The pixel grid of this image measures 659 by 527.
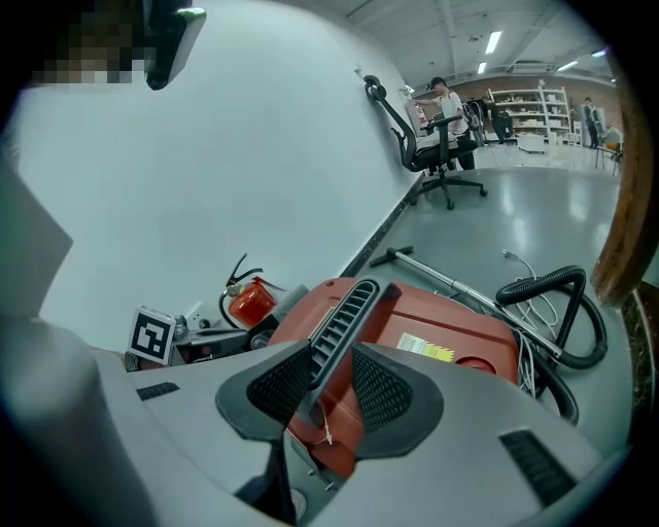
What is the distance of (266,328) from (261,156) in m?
0.570

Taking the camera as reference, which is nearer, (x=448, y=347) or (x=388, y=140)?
(x=448, y=347)

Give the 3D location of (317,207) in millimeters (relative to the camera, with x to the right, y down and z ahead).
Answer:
(-67, -251, 673)

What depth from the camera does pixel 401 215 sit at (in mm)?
1227

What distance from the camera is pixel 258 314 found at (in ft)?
1.359

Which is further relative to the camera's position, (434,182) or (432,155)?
(434,182)

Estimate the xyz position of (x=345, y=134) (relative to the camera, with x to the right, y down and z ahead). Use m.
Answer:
(0.074, -0.749, 0.751)

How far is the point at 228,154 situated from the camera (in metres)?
0.397

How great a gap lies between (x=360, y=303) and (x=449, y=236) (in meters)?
0.945

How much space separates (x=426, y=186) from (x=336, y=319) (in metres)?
1.523

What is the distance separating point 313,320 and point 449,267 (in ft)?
2.417

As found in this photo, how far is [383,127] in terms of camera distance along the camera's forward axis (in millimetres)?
1033

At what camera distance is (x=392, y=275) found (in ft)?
2.470

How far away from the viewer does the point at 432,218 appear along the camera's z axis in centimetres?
98.8

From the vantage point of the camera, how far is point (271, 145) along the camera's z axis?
49.2 cm

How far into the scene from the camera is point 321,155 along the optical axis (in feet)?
2.159

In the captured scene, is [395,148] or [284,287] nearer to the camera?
[284,287]
